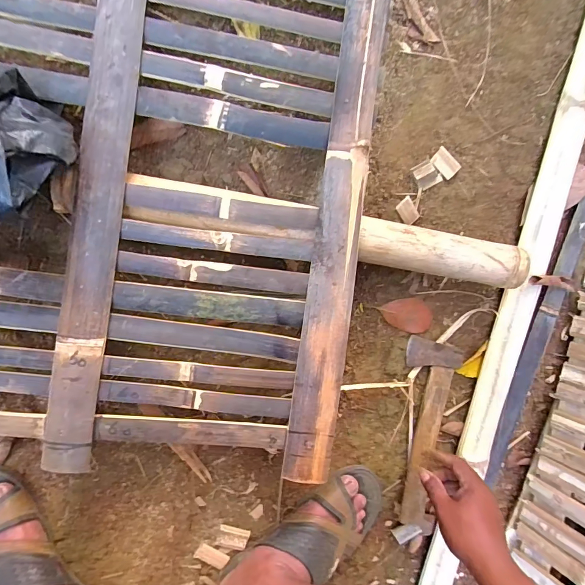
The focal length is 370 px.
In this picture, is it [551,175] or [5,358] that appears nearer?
[5,358]

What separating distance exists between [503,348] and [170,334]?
1.587 feet

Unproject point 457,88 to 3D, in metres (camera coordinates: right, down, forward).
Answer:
(0.236, -0.290, 0.525)

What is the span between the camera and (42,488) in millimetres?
485

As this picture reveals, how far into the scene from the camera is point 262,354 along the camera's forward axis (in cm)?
44.2

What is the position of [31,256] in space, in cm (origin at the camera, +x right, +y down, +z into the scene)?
(-33.1, -4.6, 46.7)

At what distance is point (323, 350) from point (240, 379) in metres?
0.10

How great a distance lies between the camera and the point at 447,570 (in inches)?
23.12

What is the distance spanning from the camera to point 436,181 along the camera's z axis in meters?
0.53

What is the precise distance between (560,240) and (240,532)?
2.089 feet

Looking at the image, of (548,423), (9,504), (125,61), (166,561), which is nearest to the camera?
(125,61)

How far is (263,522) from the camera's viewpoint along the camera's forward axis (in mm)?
533

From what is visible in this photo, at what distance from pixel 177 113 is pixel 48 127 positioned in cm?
13.1

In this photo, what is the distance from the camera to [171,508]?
516 mm

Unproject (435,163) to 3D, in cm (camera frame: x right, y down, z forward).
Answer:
(20.2, -18.3, 52.2)

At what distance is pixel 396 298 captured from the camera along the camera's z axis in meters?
0.55

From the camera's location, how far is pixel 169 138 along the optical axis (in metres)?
0.48

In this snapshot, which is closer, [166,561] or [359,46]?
[359,46]

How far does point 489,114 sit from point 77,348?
0.62m

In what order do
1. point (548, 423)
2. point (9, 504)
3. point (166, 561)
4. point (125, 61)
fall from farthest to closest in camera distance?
1. point (548, 423)
2. point (166, 561)
3. point (9, 504)
4. point (125, 61)

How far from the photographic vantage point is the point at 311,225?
45.0 cm

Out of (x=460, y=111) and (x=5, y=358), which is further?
(x=460, y=111)

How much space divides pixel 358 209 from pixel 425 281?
0.594 feet
